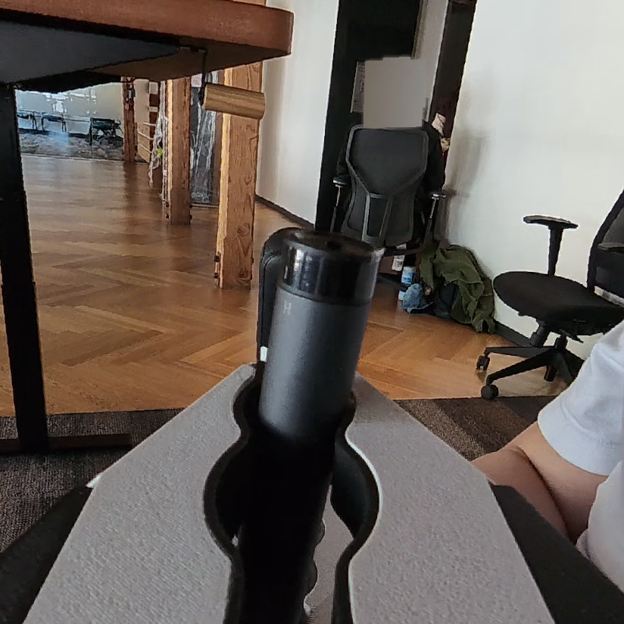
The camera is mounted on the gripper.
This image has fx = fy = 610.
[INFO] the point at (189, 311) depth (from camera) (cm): 331.1
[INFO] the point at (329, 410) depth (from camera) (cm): 10.7
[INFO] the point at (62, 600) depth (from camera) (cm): 7.1
